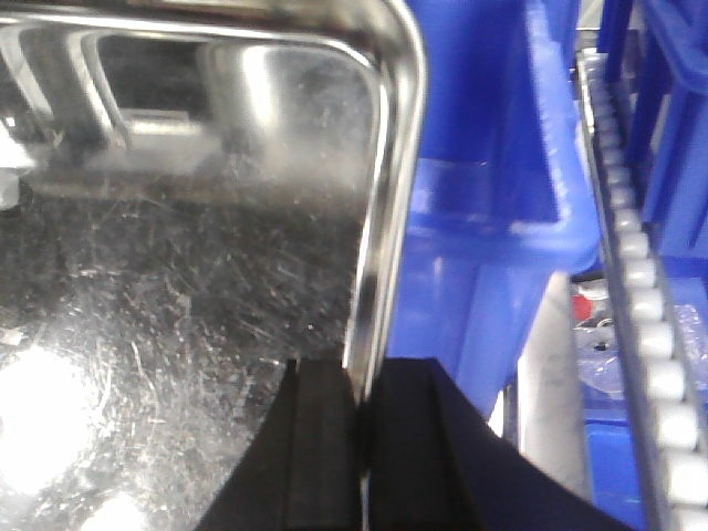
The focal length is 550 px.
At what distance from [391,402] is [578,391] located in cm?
27.6

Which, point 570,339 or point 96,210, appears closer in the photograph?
point 96,210

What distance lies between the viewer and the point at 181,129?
206 millimetres

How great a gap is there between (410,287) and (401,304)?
0.80 inches

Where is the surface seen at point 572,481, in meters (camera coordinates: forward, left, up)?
(0.298, -0.118, -0.127)

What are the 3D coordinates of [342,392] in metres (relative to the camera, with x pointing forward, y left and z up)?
(0.105, 0.002, -0.028)

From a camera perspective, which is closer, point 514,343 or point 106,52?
point 106,52

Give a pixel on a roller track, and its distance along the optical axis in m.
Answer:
(646,277), 0.448 m

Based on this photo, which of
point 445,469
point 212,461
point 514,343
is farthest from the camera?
point 514,343

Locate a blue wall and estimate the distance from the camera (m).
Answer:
(486, 166), 0.563 m

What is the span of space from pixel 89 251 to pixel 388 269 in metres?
0.121

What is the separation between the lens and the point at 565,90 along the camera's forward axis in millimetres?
305

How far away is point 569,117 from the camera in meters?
0.278

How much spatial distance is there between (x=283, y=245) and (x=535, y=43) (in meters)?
0.251

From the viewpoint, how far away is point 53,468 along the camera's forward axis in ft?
0.547

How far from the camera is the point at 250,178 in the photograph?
0.197 metres

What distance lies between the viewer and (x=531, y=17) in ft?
1.289

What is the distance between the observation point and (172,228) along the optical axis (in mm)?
196

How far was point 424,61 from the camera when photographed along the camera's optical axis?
17.7cm
